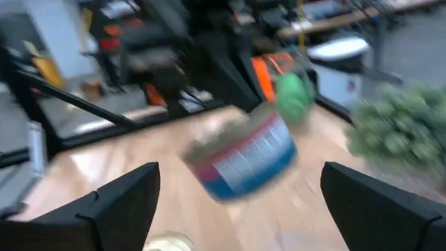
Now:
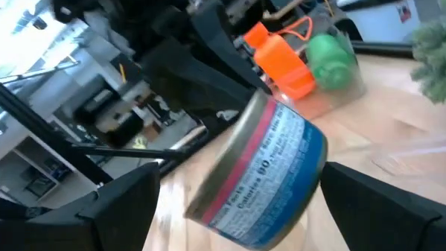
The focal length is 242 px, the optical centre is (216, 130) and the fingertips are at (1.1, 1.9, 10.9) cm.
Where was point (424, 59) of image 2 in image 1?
[355, 125]
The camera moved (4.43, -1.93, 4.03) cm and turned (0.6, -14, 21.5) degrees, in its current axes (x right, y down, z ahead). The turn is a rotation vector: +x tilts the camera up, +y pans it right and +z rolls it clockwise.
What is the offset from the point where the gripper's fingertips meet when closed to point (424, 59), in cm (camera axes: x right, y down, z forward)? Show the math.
In image 1: (355, 125)
Lens distortion: small
Without the rotation = (355, 125) rotated by (-0.6, 14, -21.5) degrees = (432, 54)
Parallax in x = 432 - 424 = 8 px, too small to triangulate
Estimated depth: about 24.0 cm
Right of the camera: about 21.0 cm
Down from the camera: about -7.1 cm
From the fingertips = (right, down, depth) - fingertips = (21.0, -7.1, 24.0) - (1.1, 1.9, 10.9) = (19.9, -9.0, 13.1) cm
Would the fingertips close on that exact spot? no
